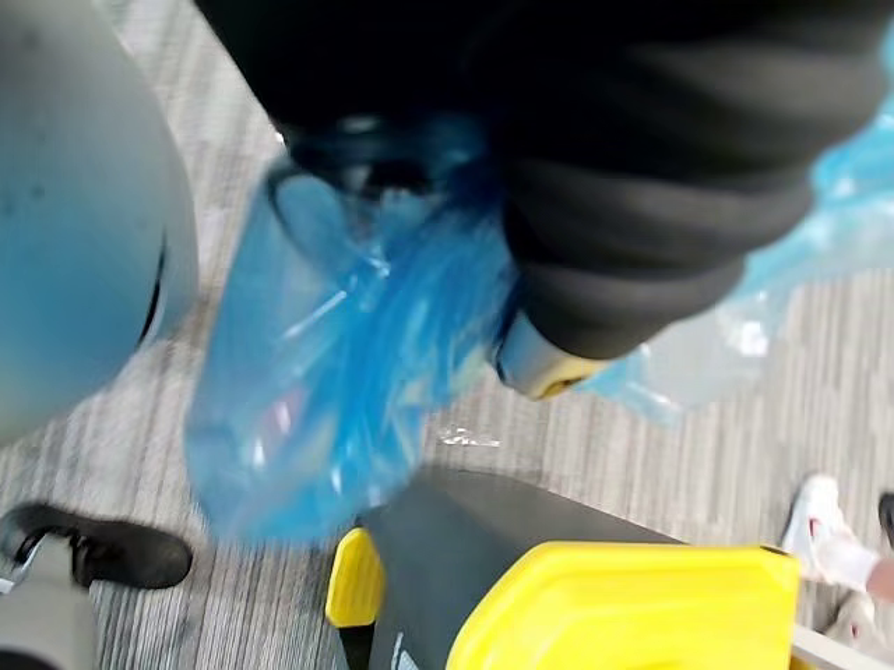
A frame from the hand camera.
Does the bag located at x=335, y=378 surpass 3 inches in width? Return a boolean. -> false
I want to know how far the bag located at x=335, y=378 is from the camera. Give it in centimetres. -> 9.8 centimetres
